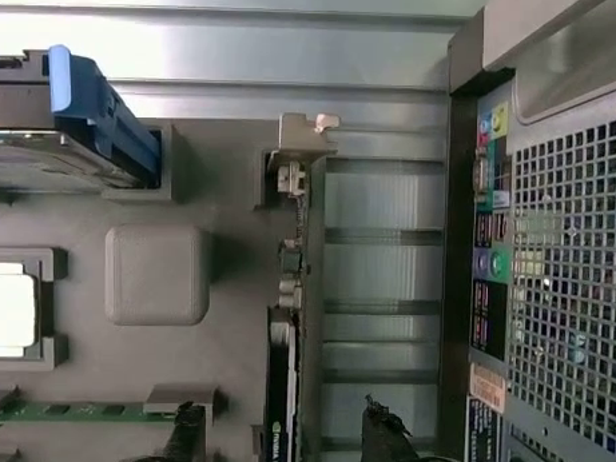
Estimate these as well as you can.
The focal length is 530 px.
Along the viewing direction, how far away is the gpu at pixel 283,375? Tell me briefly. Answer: Close to 8.4 in.
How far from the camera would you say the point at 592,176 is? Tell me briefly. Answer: 7.7 in or so.
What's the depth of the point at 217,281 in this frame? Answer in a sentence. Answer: The depth is 11.3 in.
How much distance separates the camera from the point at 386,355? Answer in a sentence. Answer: The depth is 11.9 in.
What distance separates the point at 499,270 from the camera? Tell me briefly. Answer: Roughly 10.3 in.
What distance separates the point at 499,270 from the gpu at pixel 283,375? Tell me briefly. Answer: About 4.7 in apart.
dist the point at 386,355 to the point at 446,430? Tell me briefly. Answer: roughly 2.0 in
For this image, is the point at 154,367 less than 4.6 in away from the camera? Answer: No.
